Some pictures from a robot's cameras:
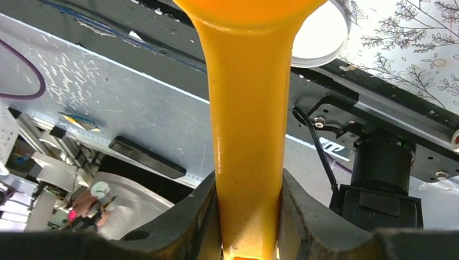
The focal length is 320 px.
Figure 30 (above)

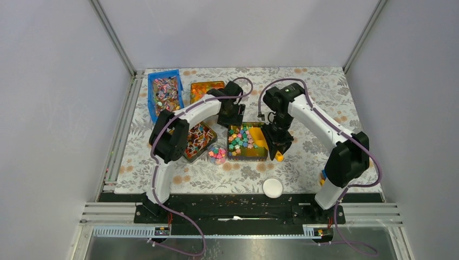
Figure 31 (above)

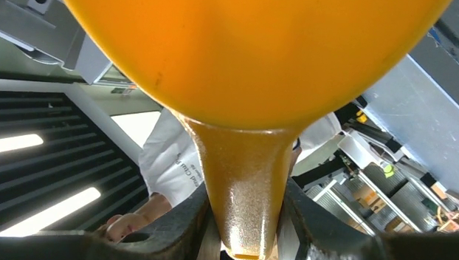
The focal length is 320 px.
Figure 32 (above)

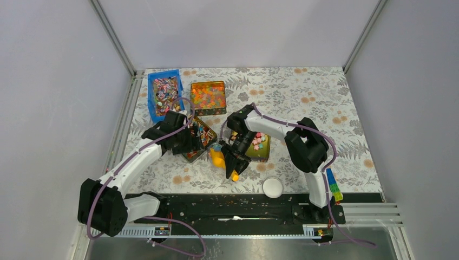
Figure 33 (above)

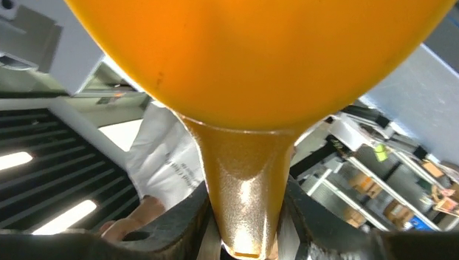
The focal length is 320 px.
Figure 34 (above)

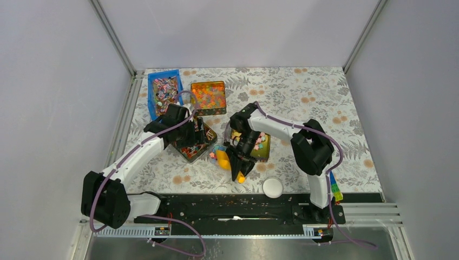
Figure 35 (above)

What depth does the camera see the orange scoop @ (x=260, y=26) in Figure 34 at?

0.053 m

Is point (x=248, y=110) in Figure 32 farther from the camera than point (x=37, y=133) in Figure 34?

No

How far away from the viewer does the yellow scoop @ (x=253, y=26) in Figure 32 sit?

0.053 m

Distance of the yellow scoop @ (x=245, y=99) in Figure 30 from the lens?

0.086 m

